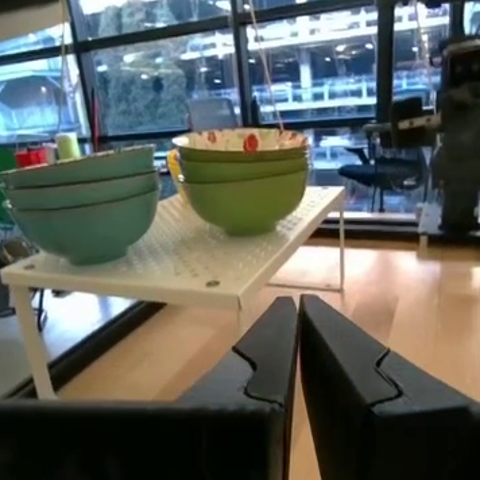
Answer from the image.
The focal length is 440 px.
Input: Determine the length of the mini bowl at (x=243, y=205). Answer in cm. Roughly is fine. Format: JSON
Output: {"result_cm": 9}
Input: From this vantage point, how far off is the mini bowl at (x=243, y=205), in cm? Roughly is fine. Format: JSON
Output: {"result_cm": 36}
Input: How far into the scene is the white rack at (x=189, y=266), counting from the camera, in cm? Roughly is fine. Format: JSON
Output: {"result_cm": 33}
